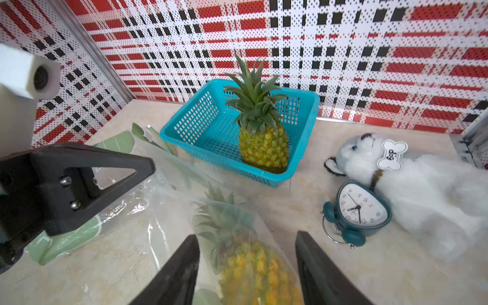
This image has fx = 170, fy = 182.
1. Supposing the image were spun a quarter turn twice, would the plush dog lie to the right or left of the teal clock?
left
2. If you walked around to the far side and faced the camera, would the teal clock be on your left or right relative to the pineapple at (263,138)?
left
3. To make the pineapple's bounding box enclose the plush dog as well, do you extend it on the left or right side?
right
